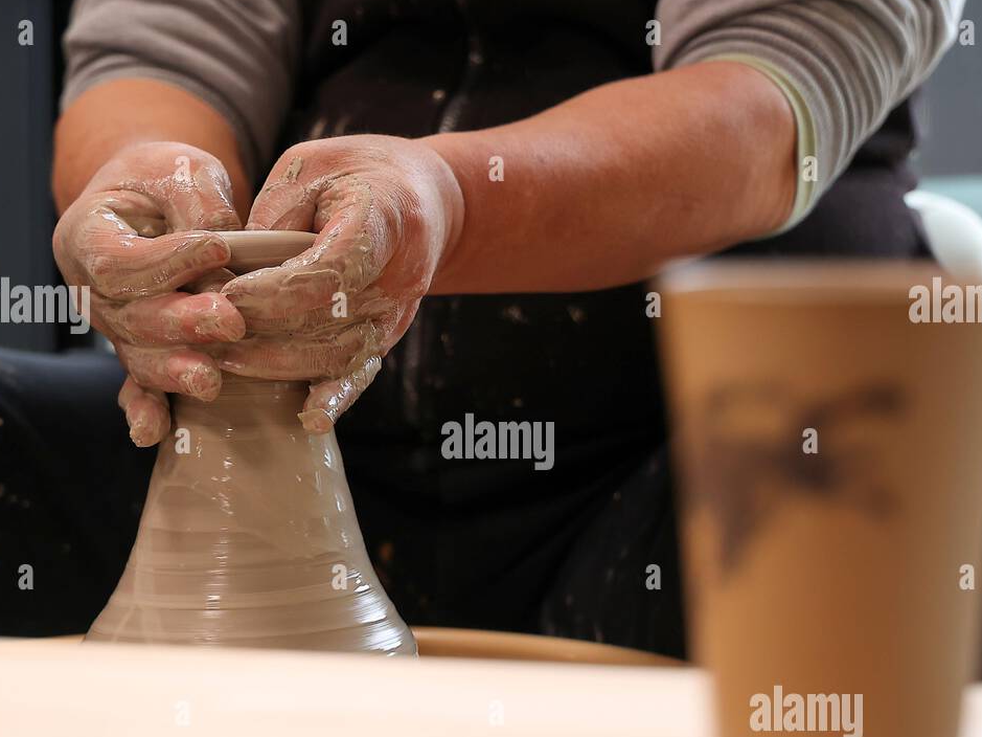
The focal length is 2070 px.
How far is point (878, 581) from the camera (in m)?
0.708
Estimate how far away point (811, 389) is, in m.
0.703
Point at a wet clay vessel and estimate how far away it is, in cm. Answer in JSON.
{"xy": [249, 537], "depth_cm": 95.7}
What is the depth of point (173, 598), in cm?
96.4
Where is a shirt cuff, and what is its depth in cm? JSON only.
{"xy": [801, 136], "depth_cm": 134.3}
